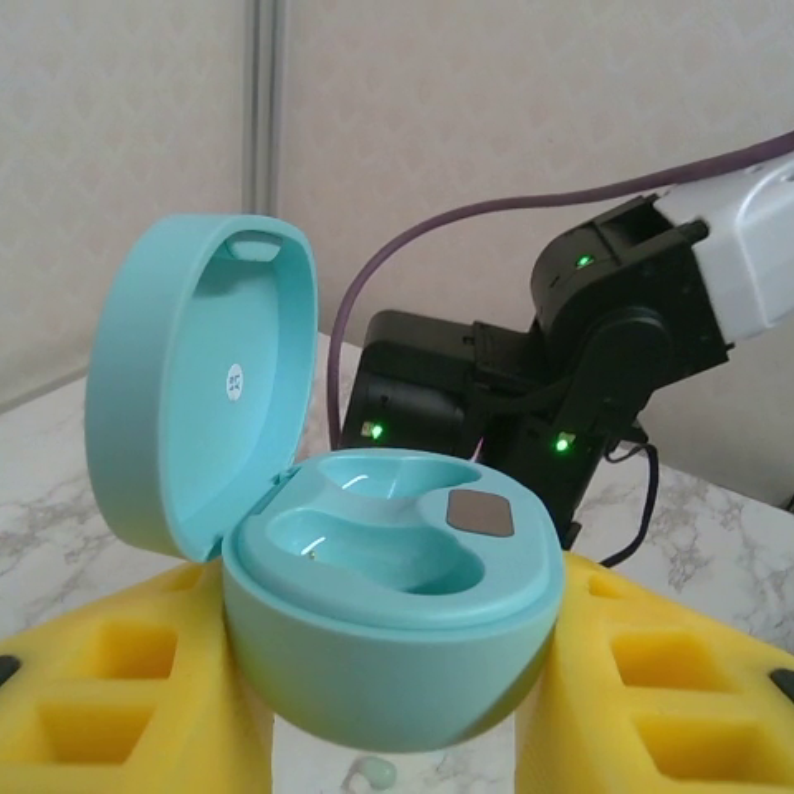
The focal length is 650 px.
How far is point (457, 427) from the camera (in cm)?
28.8
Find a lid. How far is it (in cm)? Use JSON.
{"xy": [204, 348], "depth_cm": 9.1}
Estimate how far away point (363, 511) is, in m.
0.086
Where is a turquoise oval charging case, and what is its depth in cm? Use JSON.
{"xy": [396, 574], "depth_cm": 7.9}
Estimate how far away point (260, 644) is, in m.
0.069
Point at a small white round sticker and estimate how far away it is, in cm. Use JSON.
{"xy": [234, 381], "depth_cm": 9.9}
